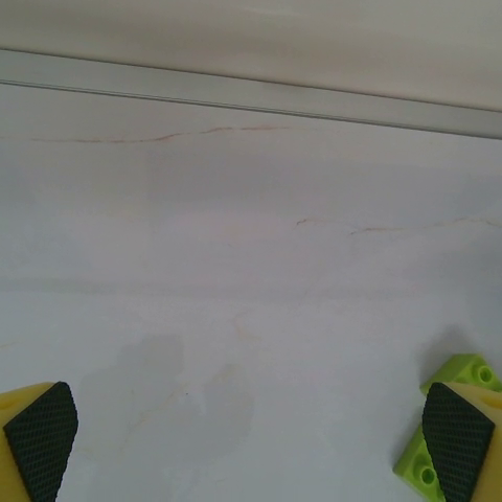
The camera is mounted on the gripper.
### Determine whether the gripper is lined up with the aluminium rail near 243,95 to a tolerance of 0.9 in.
no

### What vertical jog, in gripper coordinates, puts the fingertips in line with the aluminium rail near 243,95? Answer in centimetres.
up by 4.9 cm

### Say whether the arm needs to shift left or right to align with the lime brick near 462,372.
right

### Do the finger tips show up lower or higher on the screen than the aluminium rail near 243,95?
lower

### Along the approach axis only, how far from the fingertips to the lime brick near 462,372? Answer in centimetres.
9.7 cm

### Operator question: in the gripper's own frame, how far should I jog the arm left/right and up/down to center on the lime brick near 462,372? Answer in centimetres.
right by 11.3 cm; down by 7.9 cm

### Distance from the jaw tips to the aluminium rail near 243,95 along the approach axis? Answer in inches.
7.7 in

